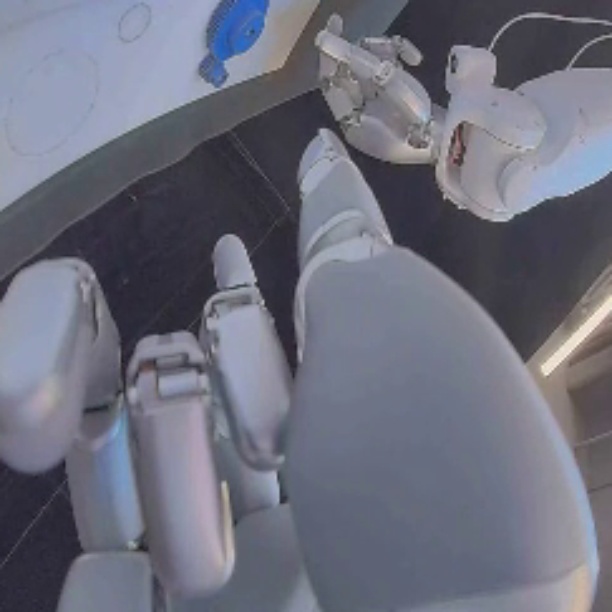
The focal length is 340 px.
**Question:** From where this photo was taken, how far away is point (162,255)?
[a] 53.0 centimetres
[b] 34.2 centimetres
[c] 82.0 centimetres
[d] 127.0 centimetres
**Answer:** c

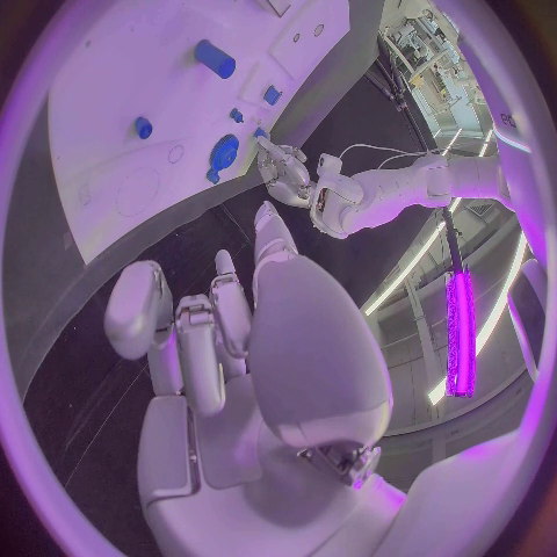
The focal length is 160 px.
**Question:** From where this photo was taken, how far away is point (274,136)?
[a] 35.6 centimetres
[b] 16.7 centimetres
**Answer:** a

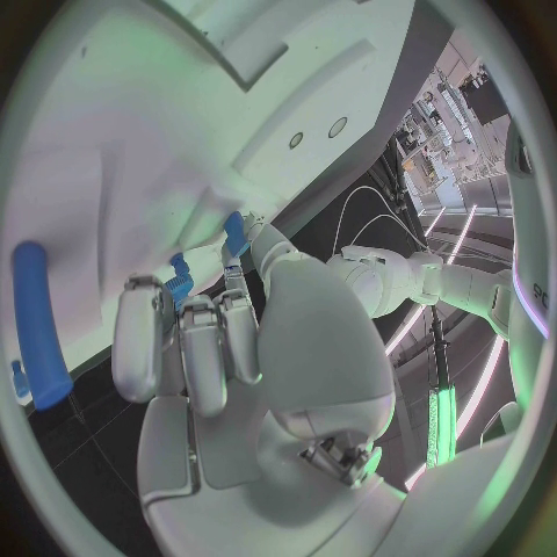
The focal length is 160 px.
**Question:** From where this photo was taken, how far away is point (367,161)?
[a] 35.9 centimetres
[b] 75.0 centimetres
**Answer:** a

